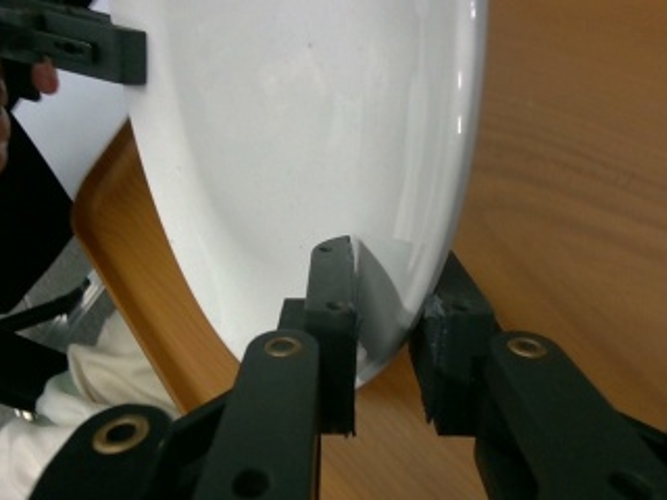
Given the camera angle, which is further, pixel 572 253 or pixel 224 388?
pixel 224 388

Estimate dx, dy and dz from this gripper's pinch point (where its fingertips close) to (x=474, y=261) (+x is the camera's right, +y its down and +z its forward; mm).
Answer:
(42, -2, 54)

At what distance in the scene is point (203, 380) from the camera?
0.695ft

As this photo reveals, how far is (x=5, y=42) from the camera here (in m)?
0.19

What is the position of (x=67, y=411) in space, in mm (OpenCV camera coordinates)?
(-168, 102, 287)

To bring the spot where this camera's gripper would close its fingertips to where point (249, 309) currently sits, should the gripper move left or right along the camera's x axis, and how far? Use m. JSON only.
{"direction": "left", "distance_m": 0.044}

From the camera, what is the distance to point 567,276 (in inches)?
5.89

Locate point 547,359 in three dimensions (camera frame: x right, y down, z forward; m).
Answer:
(0.032, 0.016, 0.067)

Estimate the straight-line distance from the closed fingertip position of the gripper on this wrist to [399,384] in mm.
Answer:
69

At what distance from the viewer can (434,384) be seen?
0.254 feet

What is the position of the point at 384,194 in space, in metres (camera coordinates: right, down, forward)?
(0.011, -0.012, 0.097)

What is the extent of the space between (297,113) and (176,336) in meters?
0.14

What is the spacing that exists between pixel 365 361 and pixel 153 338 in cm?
17.5

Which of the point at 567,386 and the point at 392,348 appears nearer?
the point at 567,386

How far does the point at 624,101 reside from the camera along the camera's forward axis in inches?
6.28

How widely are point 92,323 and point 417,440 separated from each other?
1.54m

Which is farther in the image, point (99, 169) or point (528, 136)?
point (99, 169)

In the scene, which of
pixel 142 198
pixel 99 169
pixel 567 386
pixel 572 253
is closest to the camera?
pixel 567 386

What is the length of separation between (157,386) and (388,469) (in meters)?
0.18

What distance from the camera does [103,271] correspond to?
0.27m

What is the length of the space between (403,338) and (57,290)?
1790 millimetres

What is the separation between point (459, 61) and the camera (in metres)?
0.07

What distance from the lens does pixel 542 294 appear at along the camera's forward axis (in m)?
0.15

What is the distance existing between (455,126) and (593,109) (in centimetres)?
12.8

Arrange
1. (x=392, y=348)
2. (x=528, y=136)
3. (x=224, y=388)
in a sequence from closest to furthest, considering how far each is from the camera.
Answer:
(x=392, y=348)
(x=528, y=136)
(x=224, y=388)

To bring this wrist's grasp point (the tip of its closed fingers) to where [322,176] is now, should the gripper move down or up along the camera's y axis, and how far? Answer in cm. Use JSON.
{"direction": "up", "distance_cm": 2.9}

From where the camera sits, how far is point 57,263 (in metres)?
1.64
